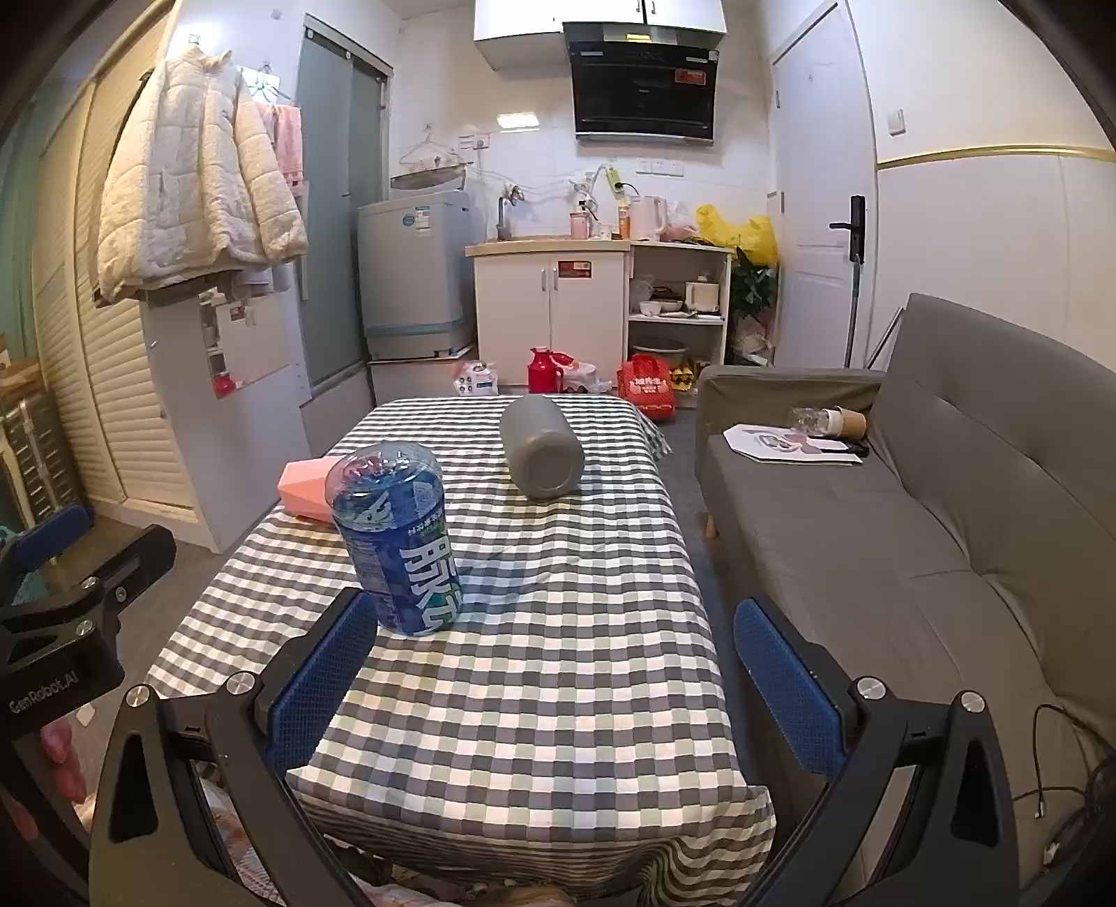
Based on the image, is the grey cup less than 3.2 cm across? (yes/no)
no
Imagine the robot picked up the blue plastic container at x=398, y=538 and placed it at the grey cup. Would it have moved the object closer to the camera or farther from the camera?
farther
